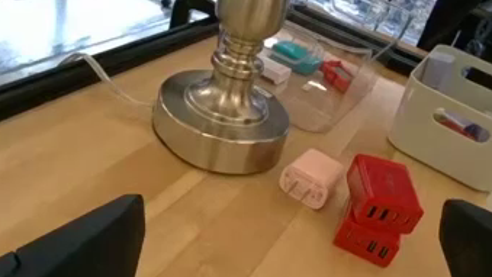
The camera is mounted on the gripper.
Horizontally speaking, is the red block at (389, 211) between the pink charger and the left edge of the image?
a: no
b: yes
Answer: a
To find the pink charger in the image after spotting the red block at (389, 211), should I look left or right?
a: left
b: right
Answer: a
